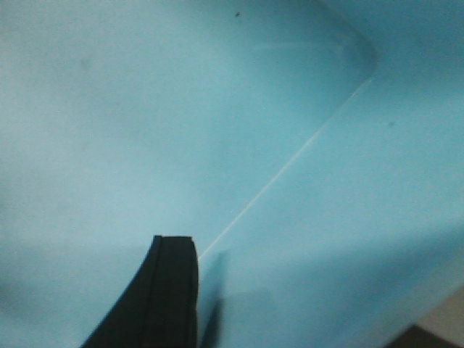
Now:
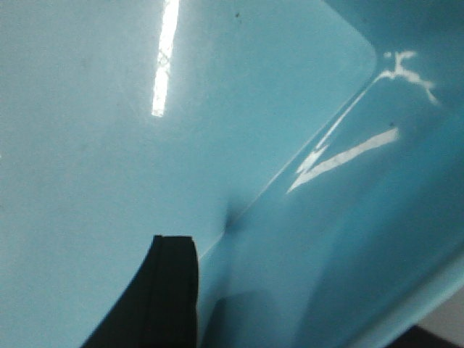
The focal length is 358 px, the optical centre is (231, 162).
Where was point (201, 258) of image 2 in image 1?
[201, 257]
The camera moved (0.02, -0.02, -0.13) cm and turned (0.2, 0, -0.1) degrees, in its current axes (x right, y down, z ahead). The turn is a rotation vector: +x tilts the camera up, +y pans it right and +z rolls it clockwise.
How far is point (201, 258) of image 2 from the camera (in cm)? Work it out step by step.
Match in image 1: (201, 257)
Lens distortion: small
Corrected for the turn = (201, 257) rotated by (-0.2, 0, 0.1) degrees = (201, 258)
Shift in x = 201 - 201 = 0 px, too small to triangulate
Estimated depth ≈ 16.1 cm
